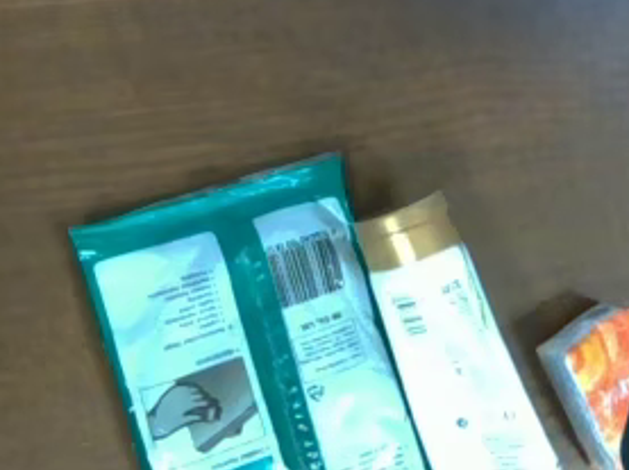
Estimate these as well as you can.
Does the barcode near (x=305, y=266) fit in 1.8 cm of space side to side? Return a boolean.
false
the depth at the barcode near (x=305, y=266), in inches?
14.7 in
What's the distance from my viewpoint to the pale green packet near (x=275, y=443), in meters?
0.351 m
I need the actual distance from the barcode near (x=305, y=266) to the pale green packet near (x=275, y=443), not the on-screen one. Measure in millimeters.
86 mm
